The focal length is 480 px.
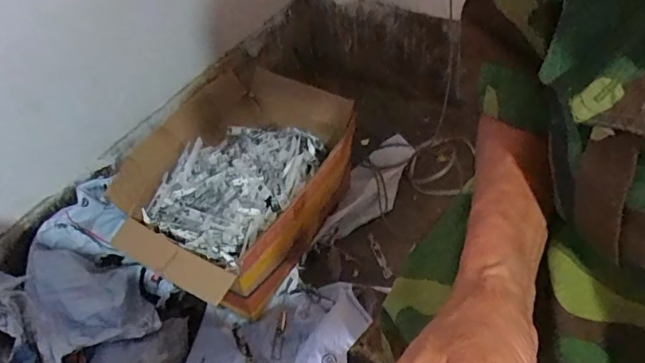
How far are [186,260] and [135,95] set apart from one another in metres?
0.604

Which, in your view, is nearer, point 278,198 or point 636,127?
point 636,127

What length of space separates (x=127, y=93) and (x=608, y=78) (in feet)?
3.951

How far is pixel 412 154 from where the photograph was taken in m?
1.183

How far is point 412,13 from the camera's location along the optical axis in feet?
4.168

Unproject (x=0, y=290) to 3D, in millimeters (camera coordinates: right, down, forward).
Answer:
(-531, 181, 797)

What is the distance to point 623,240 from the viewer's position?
0.838 ft

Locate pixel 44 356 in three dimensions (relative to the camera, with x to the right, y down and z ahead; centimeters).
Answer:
(-47.2, 29.7, 82.2)

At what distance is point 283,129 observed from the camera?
1144 mm

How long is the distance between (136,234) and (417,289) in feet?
2.139

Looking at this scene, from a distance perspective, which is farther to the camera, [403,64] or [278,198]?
[403,64]

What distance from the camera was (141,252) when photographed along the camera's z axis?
2.919 ft

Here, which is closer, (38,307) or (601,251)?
(601,251)

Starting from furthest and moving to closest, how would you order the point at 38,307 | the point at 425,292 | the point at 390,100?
the point at 390,100 → the point at 38,307 → the point at 425,292

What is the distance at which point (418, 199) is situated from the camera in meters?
1.198

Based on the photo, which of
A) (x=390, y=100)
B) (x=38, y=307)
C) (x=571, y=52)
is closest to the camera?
(x=571, y=52)

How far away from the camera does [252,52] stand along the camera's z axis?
122.5 centimetres

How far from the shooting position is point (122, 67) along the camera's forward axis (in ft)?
3.715

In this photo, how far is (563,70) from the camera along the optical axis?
26.1 centimetres

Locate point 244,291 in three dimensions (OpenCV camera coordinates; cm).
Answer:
(-14.8, 21.1, 92.4)

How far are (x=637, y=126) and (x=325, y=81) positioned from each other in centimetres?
119.8

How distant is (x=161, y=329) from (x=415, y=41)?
95.1 cm

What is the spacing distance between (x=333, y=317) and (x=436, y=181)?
1.428 feet
